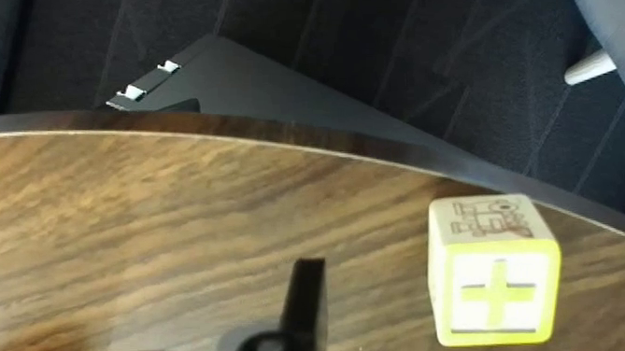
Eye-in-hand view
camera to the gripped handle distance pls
No gripped handle visible

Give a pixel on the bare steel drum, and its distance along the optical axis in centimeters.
Bare steel drum not found

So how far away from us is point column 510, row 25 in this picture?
118.7cm

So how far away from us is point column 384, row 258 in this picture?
20.1cm

